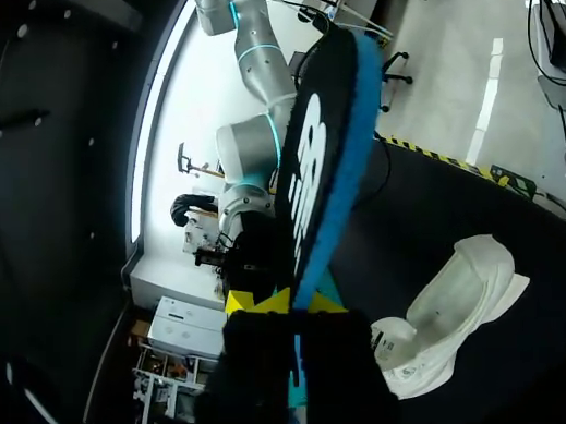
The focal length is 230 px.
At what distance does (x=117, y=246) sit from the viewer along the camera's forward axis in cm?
310.5

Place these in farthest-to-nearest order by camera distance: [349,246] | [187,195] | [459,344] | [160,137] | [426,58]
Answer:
[160,137] > [187,195] > [426,58] > [349,246] > [459,344]

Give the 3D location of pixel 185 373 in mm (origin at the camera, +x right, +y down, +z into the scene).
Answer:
(-1368, 2219, 2380)

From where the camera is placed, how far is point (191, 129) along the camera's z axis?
9.721 ft

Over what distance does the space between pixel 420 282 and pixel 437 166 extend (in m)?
0.21

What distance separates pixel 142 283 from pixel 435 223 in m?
4.11

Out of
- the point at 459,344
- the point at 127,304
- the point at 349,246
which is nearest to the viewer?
the point at 459,344

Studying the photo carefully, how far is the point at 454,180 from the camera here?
0.30 m

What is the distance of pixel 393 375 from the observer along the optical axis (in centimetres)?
22.1

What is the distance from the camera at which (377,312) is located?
0.41 metres

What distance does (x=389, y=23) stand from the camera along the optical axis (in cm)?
203.1

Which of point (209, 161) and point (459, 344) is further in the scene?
point (209, 161)

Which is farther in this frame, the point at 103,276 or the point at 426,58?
the point at 103,276

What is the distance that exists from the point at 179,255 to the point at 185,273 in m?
0.33

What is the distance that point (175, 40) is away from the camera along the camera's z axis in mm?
2162

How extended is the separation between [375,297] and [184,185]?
337.1 centimetres

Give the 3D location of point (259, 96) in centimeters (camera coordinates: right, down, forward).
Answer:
(-4.6, -21.1, 38.2)

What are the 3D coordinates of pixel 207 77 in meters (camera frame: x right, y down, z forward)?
(-1.077, -1.858, 2.696)

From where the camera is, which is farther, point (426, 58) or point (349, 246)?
point (426, 58)

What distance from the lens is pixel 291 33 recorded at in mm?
2430

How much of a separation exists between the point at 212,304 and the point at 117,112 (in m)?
3.31

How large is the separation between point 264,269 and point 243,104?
3.09 meters

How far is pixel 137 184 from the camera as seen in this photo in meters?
2.81
